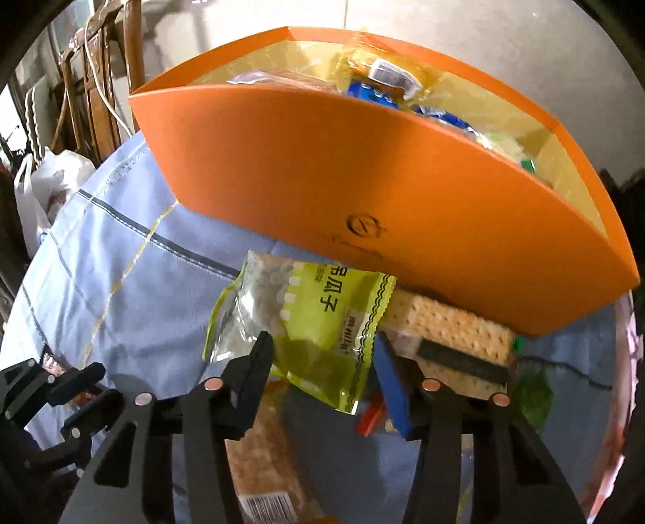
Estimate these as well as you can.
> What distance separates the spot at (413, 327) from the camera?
12.3 cm
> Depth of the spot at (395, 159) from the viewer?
7.9 cm
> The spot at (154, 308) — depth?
16.2 cm
